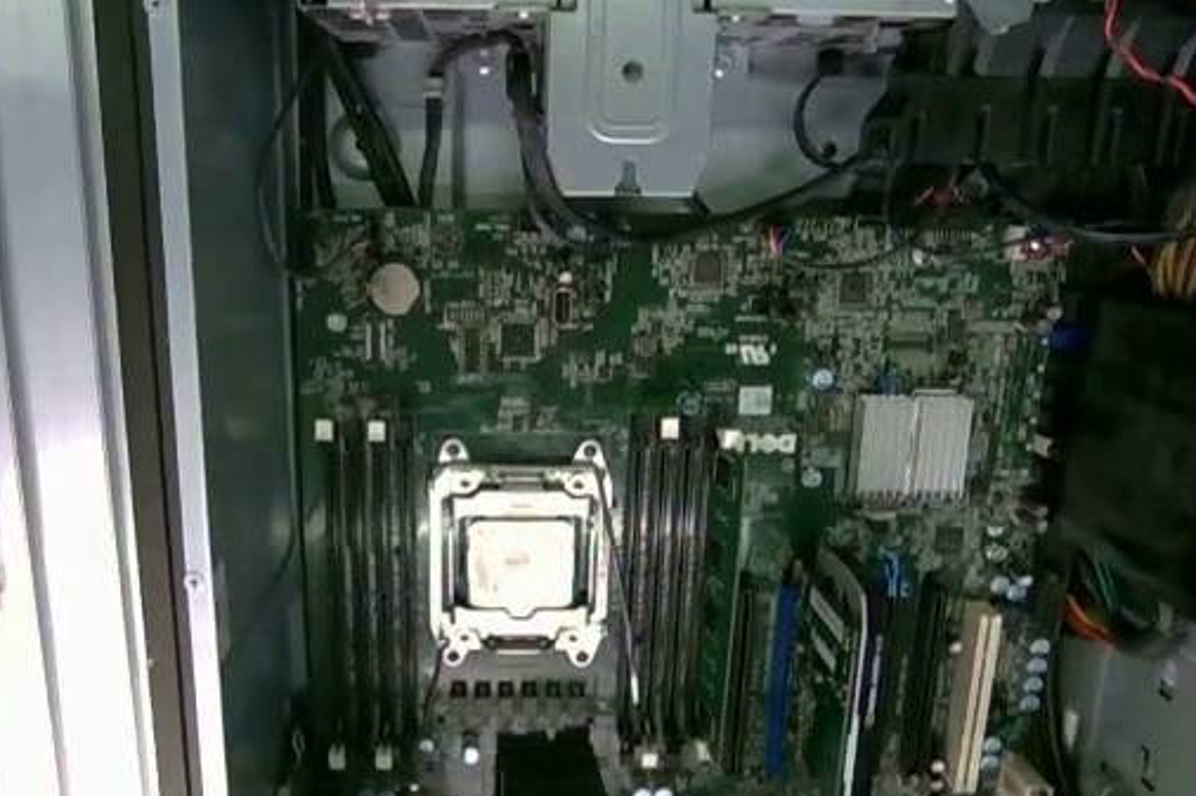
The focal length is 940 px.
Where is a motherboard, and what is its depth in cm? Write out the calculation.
Pixel: (691, 504)
Edge pixels: (303, 524), (1038, 534)
Apparent size = sqrt((1038 - 303)^2 + (534 - 524)^2) = 735 px
Real size ≈ 31.0 cm
Depth = focal length * real size / apparent size = 940 * 31.0 / 735 = 39.6 cm
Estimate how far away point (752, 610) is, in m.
0.399
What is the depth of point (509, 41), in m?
0.327
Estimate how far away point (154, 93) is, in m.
0.208
